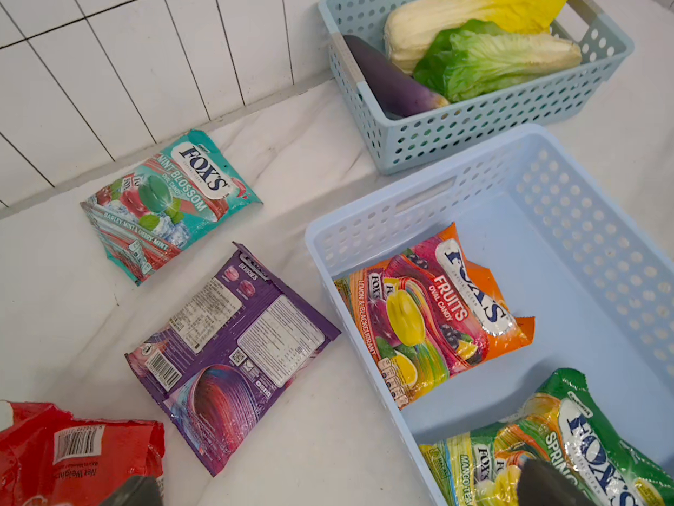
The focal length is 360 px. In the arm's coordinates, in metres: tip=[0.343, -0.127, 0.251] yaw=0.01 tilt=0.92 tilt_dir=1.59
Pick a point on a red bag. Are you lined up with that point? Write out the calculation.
Red bag: pixel (63, 460)
Spot straight below the gripper: (321, 475)
Error right in the image ≈ -0.194 m
Error up in the image ≈ 0.010 m
Image right, in the arm's axes = (cos(yaw), sin(yaw)) = (cos(0.01), sin(0.01)) = (1.000, 0.010)
Image up, in the arm's axes = (-sin(yaw), cos(yaw)) = (-0.010, 1.000)
Move = error right · image right + error up · image up = -0.194 · (1.000, 0.010) + 0.010 · (-0.010, 1.000) = (-0.194, 0.008) m
New position = tip + move = (0.343, -0.127) + (-0.194, 0.008) = (0.149, -0.119) m
Distance to move = √((-0.194)² + 0.008²) = 0.194 m
Lined up (within 0.02 m)? 0.194 ≥ 0.02, so no
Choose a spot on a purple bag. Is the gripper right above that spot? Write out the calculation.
Purple bag: pixel (221, 361)
Spot straight below the gripper: (321, 475)
Error right in the image ≈ -0.087 m
Error up in the image ≈ 0.085 m
Image right, in the arm's axes = (cos(yaw), sin(yaw)) = (cos(0.01), sin(0.01)) = (1.000, 0.010)
Image up, in the arm's axes = (-sin(yaw), cos(yaw)) = (-0.010, 1.000)
Move = error right · image right + error up · image up = -0.087 · (1.000, 0.010) + 0.085 · (-0.010, 1.000) = (-0.088, 0.084) m
New position = tip + move = (0.343, -0.127) + (-0.088, 0.084) = (0.255, -0.043) m
Distance to move = √((-0.088)² + 0.084²) = 0.122 m
Lined up (within 0.02 m)? 0.122 ≥ 0.02, so no
